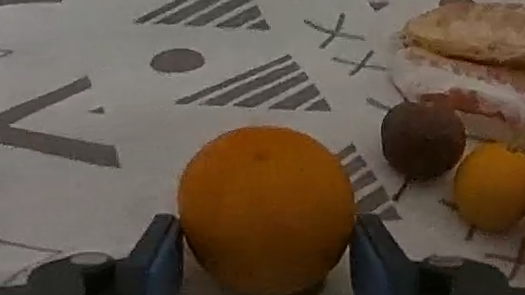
I want the one farther from the camera, the dark brown fruit @ (424, 140) or the round orange fruit @ (264, 198).
Answer: dark brown fruit
Does the dark brown fruit @ (424, 140) have a width larger than 0.061 metres? (Y/N)
Answer: N
